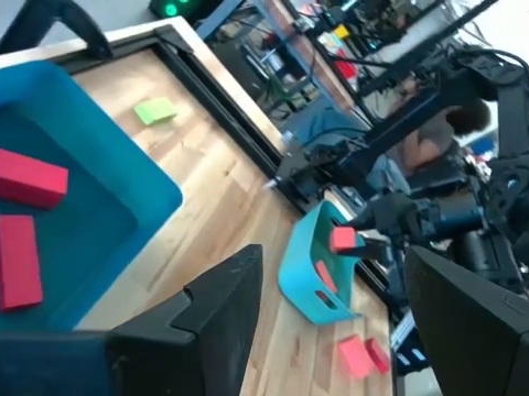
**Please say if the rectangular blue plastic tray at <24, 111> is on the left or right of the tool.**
left

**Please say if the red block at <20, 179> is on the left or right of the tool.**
left

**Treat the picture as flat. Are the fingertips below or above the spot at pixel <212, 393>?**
above

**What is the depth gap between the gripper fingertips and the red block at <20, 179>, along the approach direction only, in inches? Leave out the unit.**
7.2

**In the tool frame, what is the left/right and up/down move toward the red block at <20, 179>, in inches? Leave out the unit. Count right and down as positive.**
-9.8, 1.1

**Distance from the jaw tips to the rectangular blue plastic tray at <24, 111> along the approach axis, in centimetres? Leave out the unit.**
26.5

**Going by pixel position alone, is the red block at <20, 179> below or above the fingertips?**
above

